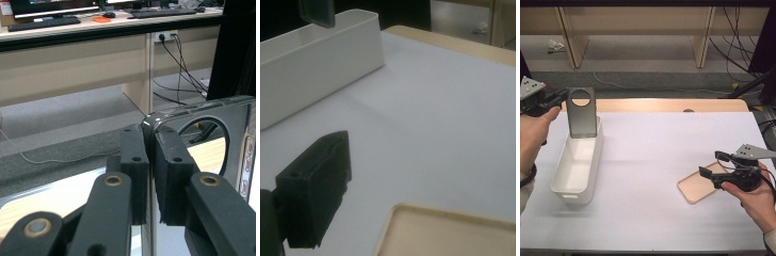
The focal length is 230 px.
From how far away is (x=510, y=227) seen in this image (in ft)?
0.625

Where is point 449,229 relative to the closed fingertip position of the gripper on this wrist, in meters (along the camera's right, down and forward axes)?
(0.034, 0.086, 0.094)

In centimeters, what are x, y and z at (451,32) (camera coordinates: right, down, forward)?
(64.6, -97.1, 229.2)

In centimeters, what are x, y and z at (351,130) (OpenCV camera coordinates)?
(-5.1, 0.4, 33.9)

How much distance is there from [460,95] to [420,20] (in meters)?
1.322

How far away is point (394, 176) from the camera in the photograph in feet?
0.865

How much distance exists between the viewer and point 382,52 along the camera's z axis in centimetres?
44.9

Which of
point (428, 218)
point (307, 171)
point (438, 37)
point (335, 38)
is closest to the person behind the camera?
point (307, 171)

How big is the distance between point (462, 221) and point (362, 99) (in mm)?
252

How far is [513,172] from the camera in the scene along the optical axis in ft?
0.763

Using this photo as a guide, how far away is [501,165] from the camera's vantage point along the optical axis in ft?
0.793

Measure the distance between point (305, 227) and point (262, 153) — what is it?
30.9 centimetres

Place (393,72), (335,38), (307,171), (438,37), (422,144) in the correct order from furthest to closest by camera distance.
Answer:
(438,37)
(393,72)
(335,38)
(422,144)
(307,171)

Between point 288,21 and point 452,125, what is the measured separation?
0.892 m

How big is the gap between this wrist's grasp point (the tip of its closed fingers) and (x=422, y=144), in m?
0.182

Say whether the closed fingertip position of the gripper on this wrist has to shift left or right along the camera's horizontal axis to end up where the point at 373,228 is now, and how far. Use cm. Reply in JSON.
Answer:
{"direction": "left", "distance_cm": 3.5}

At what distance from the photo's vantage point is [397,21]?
4.563 ft

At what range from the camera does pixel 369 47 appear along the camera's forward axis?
1.397 ft

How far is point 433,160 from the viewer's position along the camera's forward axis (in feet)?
0.881

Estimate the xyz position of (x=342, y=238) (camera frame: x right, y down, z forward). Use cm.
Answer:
(-4.2, 10.4, 22.4)

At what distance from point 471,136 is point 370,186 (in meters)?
0.138

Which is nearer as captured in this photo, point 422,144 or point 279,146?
point 422,144

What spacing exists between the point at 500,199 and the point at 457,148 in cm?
7.8

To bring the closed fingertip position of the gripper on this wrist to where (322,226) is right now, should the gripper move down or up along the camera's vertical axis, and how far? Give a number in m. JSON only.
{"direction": "down", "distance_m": 0.024}

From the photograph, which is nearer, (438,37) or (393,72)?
(393,72)

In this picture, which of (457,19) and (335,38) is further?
(457,19)

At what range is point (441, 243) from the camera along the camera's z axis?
0.648 ft
